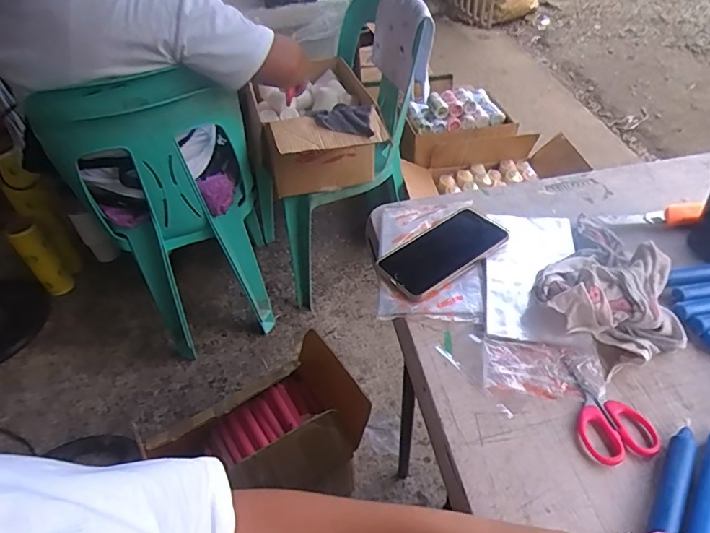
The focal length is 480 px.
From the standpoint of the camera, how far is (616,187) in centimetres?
67.3

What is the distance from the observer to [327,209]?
1.721 m

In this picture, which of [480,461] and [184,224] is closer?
[480,461]

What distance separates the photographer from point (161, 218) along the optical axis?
1078mm

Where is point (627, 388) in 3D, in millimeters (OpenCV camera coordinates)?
(254, 113, 447)

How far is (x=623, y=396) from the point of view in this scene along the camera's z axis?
0.441 metres

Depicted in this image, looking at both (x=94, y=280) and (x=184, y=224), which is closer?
(x=184, y=224)

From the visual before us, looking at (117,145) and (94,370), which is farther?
(94,370)

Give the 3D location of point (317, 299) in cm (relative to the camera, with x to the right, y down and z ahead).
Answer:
(-11.9, 10.4, 151.2)

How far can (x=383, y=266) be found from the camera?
57.2cm

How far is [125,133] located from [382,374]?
2.779ft

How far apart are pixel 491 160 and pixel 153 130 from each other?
110.9 centimetres

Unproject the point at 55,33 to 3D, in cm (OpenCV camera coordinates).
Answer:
(-48.3, -37.5, 77.3)

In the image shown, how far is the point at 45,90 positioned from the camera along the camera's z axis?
2.580ft

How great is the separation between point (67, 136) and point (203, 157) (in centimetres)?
26.6

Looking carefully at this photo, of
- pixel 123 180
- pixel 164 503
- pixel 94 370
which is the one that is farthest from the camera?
pixel 94 370

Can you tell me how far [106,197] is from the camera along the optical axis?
1.048 m

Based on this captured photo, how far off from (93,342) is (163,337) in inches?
9.76

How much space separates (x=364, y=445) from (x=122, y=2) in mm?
1015

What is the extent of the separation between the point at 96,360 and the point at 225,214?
634 millimetres

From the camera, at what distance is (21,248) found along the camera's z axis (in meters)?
1.470

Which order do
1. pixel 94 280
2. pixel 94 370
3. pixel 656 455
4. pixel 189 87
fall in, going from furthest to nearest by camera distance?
pixel 94 280, pixel 94 370, pixel 189 87, pixel 656 455

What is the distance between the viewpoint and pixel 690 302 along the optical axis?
0.497m
